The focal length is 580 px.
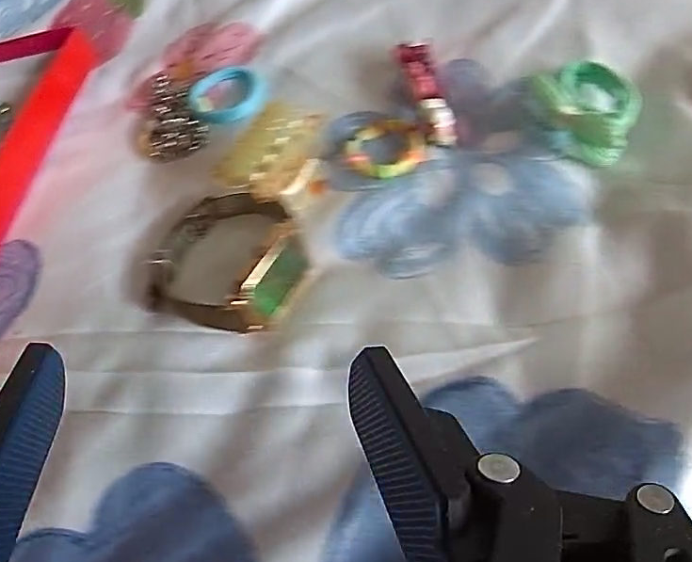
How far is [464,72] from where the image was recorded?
23.6 cm

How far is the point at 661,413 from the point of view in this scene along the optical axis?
5.34 inches

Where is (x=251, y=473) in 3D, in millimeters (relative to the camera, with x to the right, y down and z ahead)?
(-24, 55, 157)

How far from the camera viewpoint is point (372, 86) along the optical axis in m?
0.25

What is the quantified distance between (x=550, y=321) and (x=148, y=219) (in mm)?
164

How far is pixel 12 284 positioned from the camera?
221 mm

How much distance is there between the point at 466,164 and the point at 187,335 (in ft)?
0.39

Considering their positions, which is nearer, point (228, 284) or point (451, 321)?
point (451, 321)

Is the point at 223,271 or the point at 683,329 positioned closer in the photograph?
the point at 683,329

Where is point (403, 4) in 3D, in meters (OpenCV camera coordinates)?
(0.034, -0.134, 0.265)

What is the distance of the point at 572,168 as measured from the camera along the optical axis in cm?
19.9

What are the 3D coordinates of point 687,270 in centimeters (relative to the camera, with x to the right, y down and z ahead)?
(10.9, 0.1, 16.1)

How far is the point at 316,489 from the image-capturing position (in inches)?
5.85

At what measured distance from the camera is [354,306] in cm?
18.9

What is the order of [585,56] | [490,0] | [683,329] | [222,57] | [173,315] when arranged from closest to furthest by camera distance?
[683,329] → [173,315] → [585,56] → [490,0] → [222,57]

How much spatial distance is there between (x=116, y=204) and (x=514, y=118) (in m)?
0.17

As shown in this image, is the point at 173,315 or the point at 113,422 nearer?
the point at 113,422

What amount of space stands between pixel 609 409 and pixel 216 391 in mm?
118

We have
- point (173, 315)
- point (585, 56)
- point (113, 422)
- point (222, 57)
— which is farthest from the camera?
point (222, 57)

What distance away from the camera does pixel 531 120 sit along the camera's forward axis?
0.22 meters

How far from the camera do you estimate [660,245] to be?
0.17m

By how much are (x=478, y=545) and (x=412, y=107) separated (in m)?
0.19

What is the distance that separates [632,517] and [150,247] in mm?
199
